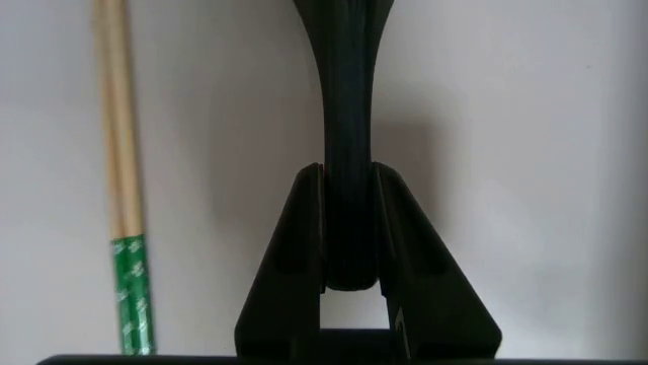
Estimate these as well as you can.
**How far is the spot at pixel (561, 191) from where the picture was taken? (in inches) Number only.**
6.2

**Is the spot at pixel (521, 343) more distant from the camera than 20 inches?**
no

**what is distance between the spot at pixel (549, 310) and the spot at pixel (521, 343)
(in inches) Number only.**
0.9

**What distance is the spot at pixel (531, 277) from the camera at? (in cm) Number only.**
16.5

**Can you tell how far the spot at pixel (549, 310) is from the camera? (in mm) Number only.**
166

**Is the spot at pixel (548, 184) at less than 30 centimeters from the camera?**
yes

